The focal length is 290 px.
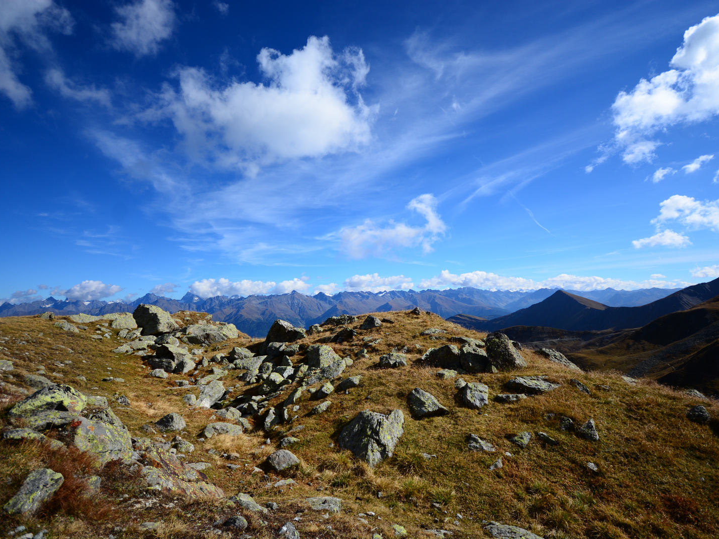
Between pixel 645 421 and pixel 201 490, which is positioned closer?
pixel 201 490

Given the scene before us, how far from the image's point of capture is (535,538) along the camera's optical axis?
33.3 feet

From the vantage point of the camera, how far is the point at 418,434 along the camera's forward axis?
56.3 ft

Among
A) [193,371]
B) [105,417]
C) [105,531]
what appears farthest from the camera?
[193,371]

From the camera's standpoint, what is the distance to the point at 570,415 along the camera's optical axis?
666 inches

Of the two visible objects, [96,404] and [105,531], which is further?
[96,404]

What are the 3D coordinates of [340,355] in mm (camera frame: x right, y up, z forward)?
(-1985, -10253, 33665)

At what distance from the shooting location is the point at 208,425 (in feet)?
65.2

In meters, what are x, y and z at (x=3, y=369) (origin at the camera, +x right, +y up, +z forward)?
(-25.83, -7.49, 22.54)

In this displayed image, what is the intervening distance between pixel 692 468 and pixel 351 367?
22823 mm

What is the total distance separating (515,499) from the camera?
40.7 feet

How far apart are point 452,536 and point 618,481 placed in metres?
9.22

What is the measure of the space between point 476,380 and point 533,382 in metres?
4.11

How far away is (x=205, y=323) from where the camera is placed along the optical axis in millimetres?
55352

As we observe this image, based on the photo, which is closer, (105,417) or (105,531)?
(105,531)

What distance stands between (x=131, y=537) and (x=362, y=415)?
485 inches

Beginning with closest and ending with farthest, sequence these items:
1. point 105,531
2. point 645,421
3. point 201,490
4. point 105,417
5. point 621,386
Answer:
point 105,531 → point 201,490 → point 105,417 → point 645,421 → point 621,386

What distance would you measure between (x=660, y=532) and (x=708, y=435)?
314 inches

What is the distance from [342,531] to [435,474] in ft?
22.0

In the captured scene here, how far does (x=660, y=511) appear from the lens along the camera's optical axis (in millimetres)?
11389

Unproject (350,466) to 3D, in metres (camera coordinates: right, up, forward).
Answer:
(-0.40, -10.38, 15.06)

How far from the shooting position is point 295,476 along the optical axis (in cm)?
1467

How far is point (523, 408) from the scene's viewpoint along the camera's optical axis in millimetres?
18536
